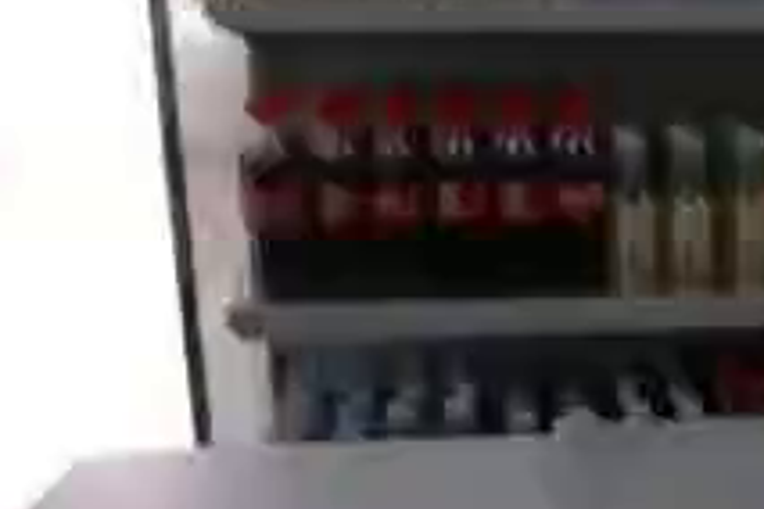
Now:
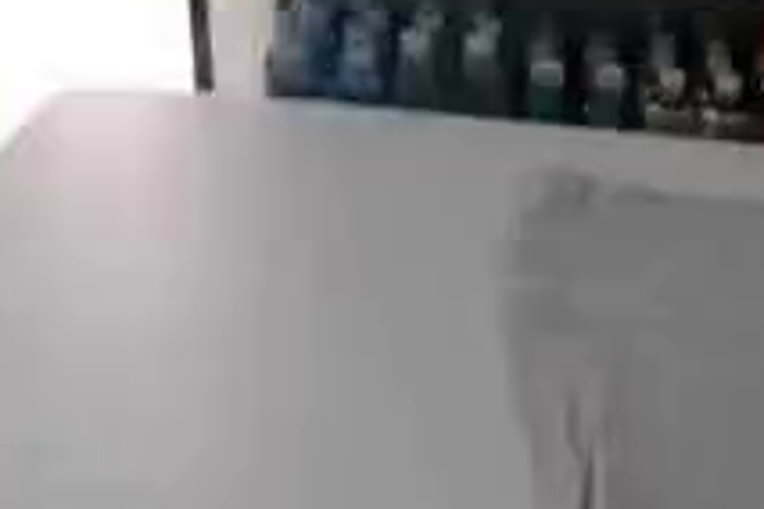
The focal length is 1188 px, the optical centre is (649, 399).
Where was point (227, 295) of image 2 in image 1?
out of view
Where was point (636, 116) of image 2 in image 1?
hidden
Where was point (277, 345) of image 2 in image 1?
out of view
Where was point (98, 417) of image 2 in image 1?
out of view
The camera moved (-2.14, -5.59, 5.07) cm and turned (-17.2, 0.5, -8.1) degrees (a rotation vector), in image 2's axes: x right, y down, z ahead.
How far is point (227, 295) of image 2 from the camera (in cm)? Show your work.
Same point in image 1: out of view, so can't triangulate
Depth by eye: about 46.0 cm
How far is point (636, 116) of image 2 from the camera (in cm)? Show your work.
Same point in image 1: hidden, so can't triangulate
Depth by eye: about 142.2 cm
